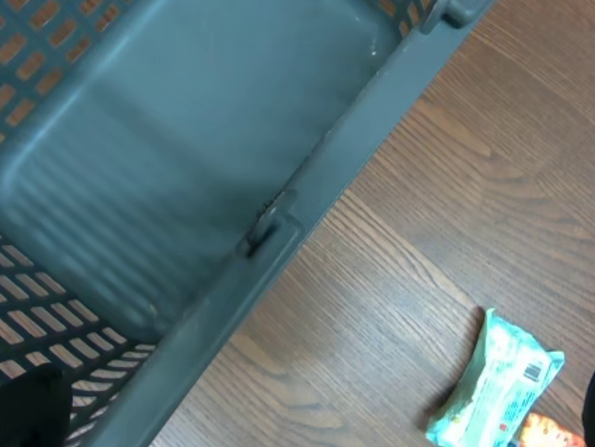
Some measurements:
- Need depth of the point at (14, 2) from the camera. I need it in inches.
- 12.8 inches
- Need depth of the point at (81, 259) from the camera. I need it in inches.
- 15.5 inches
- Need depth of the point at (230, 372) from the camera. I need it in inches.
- 15.9 inches
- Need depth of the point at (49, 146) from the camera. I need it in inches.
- 16.0 inches
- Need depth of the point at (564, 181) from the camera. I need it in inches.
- 16.7 inches
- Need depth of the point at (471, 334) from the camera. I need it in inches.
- 16.0 inches
